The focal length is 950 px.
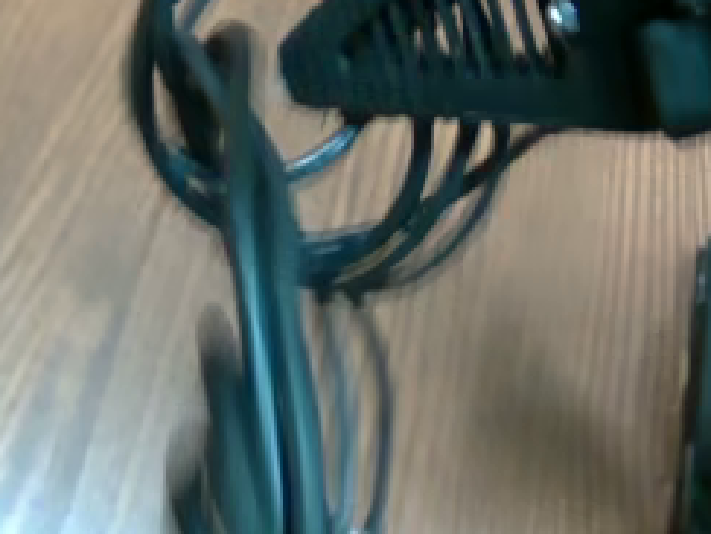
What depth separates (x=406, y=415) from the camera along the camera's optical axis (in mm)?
480

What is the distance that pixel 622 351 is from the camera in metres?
0.520

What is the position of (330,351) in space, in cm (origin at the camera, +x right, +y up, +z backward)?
(-1.4, -4.3, -49.0)

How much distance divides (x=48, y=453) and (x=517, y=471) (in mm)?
228

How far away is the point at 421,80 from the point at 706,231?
1.358 ft

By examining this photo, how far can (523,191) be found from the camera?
22.01 inches

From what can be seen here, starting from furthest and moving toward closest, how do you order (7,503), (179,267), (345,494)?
(179,267)
(345,494)
(7,503)

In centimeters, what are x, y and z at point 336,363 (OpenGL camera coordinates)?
(-1.1, -4.9, -48.7)

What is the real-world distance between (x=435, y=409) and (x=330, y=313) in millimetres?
73

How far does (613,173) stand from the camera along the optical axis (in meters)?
0.577

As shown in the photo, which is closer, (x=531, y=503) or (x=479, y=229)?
(x=531, y=503)

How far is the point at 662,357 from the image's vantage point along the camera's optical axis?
522 millimetres

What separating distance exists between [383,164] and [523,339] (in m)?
0.127

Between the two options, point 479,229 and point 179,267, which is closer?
point 179,267

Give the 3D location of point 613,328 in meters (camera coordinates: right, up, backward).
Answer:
(0.135, -0.033, -0.526)

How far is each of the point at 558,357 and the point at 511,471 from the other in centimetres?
6.9

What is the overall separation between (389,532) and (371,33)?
302mm

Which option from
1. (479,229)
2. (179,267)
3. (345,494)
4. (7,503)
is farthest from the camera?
(479,229)

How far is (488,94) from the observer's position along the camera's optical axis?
0.620ft

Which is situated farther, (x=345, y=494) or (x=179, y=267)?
(x=179, y=267)

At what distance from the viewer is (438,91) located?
0.195 m

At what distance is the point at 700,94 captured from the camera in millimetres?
150

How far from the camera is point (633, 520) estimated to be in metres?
0.475
